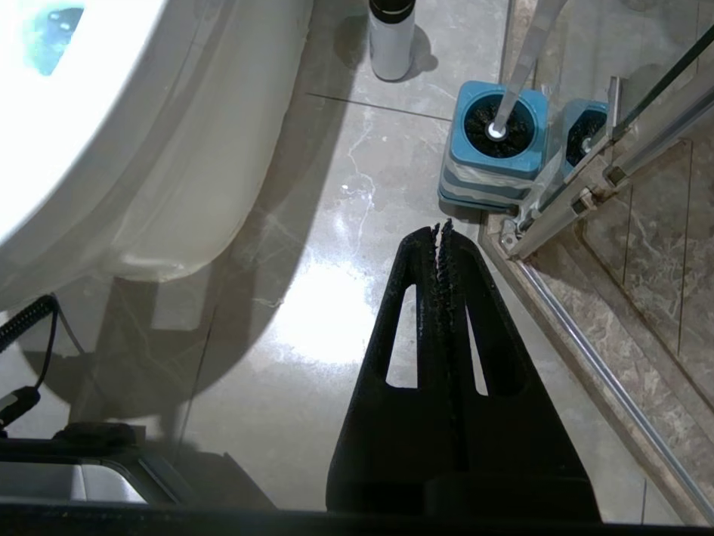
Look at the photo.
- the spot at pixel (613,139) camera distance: 34.5 centimeters
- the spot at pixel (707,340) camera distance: 60.8 centimeters
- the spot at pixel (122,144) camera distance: 32.1 centimeters
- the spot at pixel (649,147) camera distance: 30.6 centimeters
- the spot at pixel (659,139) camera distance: 29.4 centimeters
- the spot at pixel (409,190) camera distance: 69.5 centimeters
